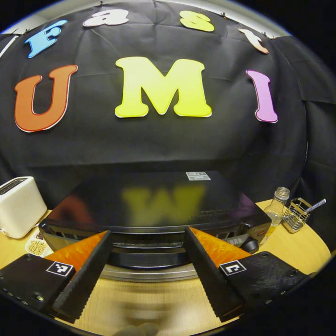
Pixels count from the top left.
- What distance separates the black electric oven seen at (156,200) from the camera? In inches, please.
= 7.9
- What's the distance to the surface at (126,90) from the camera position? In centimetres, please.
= 40.8
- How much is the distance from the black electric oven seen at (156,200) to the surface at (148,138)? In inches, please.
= 11.8
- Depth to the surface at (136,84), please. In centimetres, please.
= 41.1
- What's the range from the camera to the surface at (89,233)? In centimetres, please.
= 13.1
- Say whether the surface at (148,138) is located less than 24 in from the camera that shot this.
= yep
